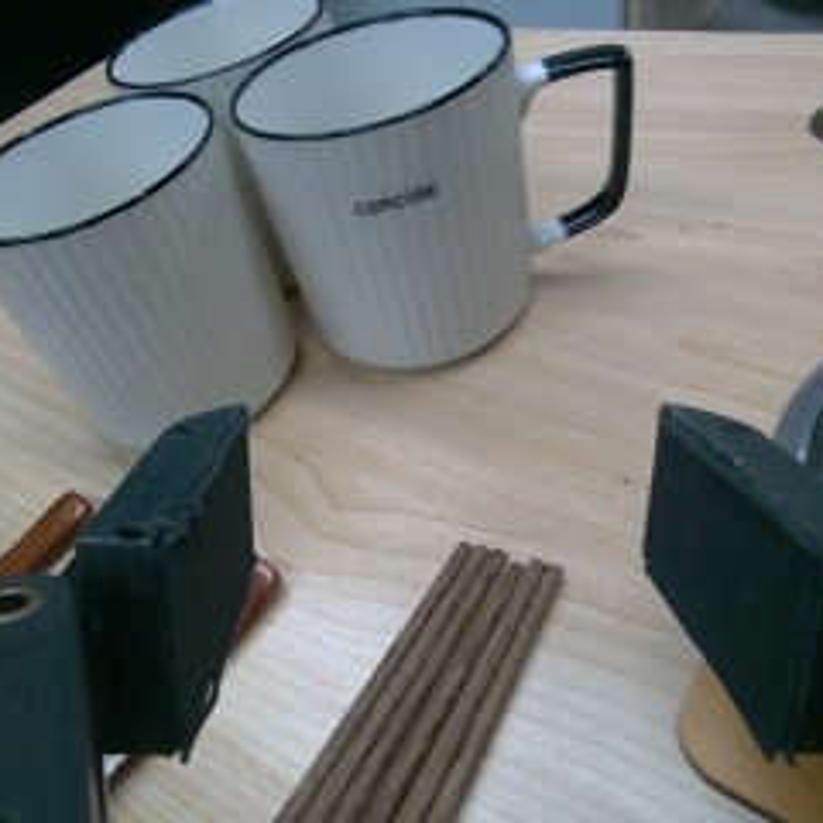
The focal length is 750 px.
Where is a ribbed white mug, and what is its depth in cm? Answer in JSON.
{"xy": [104, 231], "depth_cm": 19.9}
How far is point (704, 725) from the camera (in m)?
0.17
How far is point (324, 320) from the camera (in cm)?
26.5
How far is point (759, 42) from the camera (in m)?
0.38
